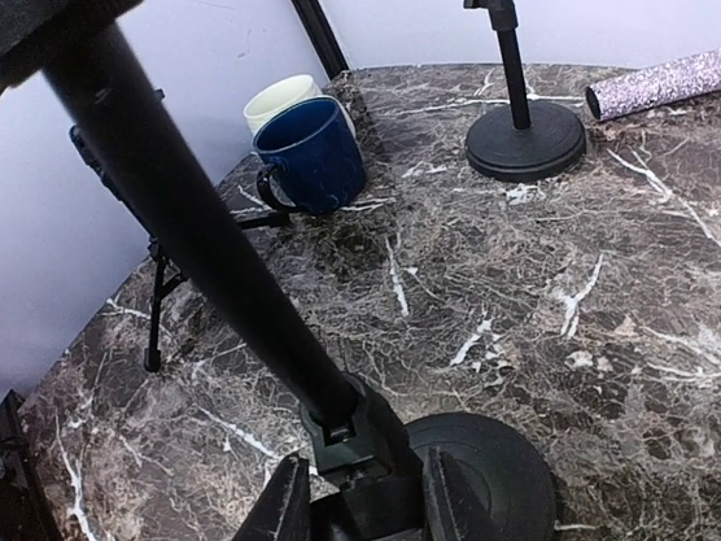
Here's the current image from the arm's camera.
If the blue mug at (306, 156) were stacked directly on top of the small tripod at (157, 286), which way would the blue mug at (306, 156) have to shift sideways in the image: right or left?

left

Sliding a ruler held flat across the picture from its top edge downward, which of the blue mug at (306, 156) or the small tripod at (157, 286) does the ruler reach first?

the blue mug

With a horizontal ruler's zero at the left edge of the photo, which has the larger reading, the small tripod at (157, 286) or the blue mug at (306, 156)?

the blue mug

